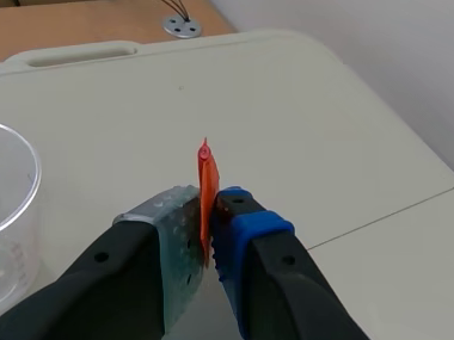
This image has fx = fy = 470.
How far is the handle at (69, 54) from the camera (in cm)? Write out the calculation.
Physical size ≈ 11.4 cm
Endpoints: (16, 62), (139, 46)
Size in the image = √((139 - 16)² + (62 - 46)²) = 124 px
Distance = focal length × physical size / size in the image = 470 × 11.4 / 124 = 43.2 cm
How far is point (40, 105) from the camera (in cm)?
38.5
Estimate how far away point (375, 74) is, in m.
0.666
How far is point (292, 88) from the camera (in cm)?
47.8
